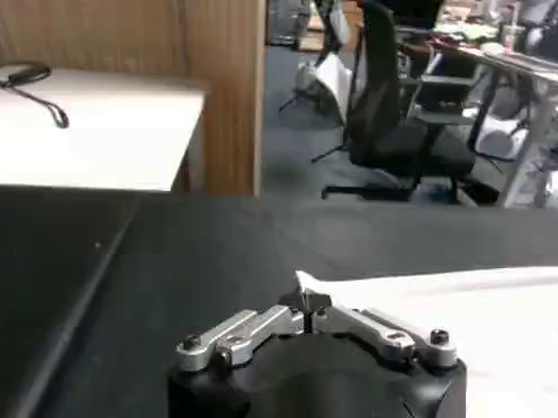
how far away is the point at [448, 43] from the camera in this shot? Relative to the camera, the point at [448, 43] sits at a depth of 1972 mm.
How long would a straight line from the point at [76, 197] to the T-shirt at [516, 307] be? The direct distance between the point at [76, 197] and the T-shirt at [516, 307] works out to 495 mm.
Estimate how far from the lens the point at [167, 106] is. The image puts the point at [167, 106] at a depth of 808 mm.
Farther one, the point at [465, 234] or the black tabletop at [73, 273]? Comparing how far the point at [465, 234] and the black tabletop at [73, 273] are from the camera, the farther is the point at [465, 234].
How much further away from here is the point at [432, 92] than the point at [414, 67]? The difference in camera distance, the point at [432, 92] minus the point at [414, 67], is 1450 mm.
